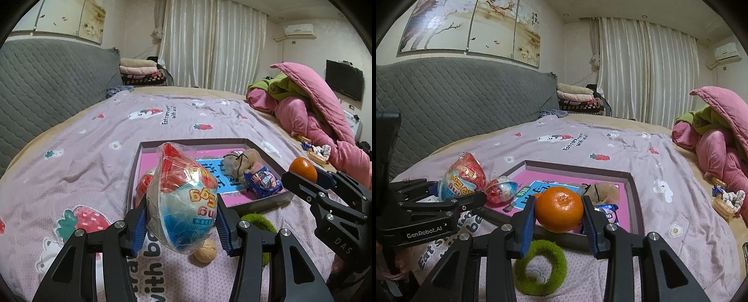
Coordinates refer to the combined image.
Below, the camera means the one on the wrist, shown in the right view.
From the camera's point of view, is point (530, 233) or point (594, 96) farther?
point (594, 96)

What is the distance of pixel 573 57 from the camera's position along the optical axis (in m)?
2.52

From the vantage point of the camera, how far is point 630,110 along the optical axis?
247.9 cm

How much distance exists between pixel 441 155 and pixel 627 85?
2.86 metres

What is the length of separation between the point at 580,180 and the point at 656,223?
213 mm

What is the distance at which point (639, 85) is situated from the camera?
221.8 cm

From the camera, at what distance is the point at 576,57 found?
250.0cm

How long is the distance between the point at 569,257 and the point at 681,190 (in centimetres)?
35.8

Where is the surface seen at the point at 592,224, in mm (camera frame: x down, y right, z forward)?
(42, 18, 75)

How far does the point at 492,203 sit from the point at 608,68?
9.309 feet

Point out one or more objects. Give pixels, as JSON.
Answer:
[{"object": "green ring", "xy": [541, 268]}]

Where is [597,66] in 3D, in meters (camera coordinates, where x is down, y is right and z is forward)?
(-1.664, 0.688, 2.419)

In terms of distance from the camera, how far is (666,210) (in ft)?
0.77

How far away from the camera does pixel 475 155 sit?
0.51 m

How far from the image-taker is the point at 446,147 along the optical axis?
0.56 m

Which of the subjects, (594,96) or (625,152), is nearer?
(625,152)

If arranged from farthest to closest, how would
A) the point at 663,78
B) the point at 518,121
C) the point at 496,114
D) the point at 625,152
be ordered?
the point at 663,78, the point at 518,121, the point at 496,114, the point at 625,152

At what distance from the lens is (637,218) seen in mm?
200
